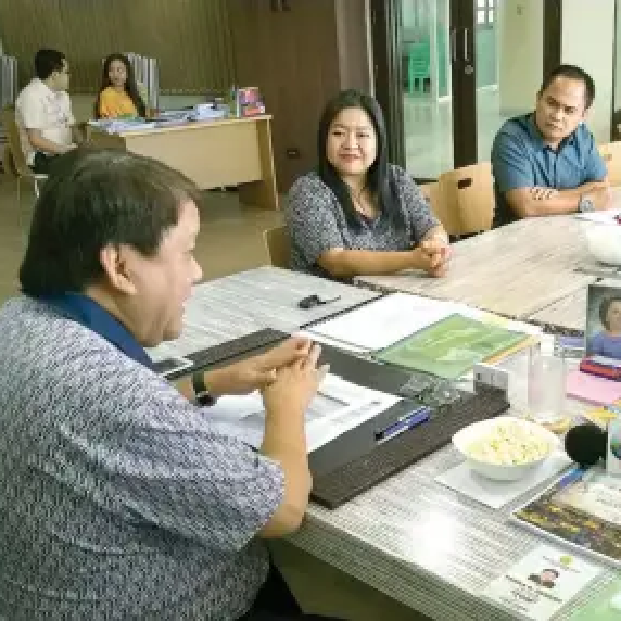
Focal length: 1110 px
which farther the microphone at (x=598, y=439) vs the green folder at (x=450, y=346)	The green folder
